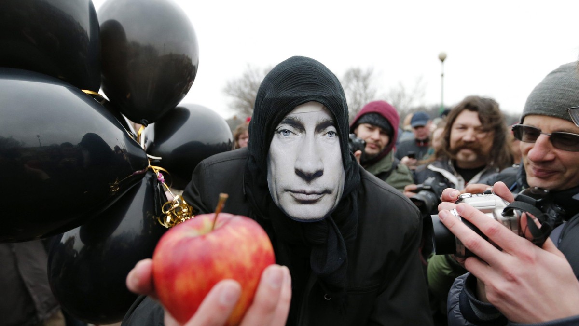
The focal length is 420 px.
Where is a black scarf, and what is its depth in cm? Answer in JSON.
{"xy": [267, 213], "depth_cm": 88.8}
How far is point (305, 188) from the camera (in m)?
0.800
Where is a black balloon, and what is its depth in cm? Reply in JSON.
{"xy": [188, 141], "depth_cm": 100.8}
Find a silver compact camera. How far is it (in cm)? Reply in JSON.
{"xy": [479, 204], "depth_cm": 68.3}
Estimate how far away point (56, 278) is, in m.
0.792
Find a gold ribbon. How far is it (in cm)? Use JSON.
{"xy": [172, 206], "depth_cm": 84.1}
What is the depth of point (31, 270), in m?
1.236
